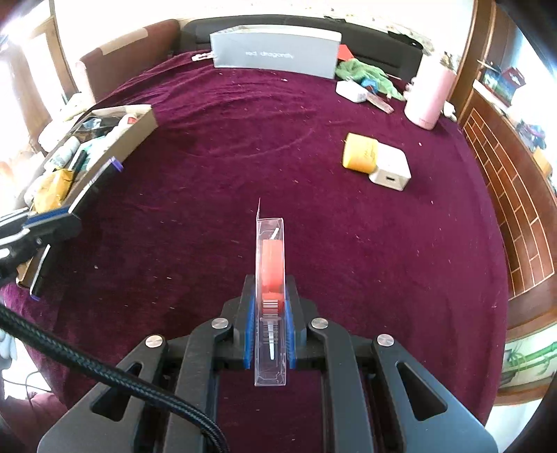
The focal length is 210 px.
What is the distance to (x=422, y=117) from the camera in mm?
279

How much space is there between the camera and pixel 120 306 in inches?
5.67

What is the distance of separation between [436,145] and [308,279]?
34.1 centimetres

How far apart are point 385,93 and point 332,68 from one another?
5.08 inches

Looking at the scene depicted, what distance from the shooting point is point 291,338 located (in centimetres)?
7.4

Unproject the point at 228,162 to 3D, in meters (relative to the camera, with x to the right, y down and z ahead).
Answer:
(-0.044, -0.073, 0.227)

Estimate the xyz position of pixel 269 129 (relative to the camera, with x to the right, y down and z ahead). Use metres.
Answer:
(0.002, -0.129, 0.259)

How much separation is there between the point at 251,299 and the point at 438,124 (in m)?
0.489

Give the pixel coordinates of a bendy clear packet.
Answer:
(271, 278)

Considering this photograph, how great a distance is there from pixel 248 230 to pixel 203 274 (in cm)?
5.3

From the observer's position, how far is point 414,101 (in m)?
0.274

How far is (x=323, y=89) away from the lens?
0.337 meters

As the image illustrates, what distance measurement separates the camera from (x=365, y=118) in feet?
0.939

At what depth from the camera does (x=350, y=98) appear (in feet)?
1.027

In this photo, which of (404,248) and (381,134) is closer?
(404,248)

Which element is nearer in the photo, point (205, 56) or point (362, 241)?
point (362, 241)

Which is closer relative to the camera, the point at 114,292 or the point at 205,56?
the point at 114,292

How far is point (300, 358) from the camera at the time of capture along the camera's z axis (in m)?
0.066
